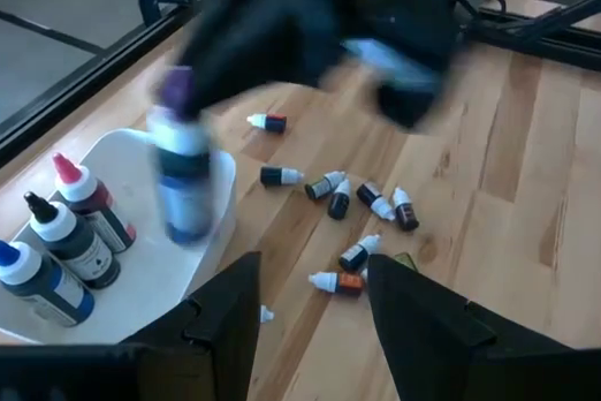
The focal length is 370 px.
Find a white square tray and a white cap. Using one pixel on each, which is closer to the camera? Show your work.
White square tray: pixel (165, 269), depth ≈ 35.5 cm
White cap: pixel (55, 231), depth ≈ 27.4 cm
Comparison: 27.4 < 35.5
Closer to the camera: white cap
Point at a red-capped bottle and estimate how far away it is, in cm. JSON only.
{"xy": [83, 190], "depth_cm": 29.8}
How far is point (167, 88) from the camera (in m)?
0.179
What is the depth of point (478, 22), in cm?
59.0
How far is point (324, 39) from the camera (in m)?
0.168
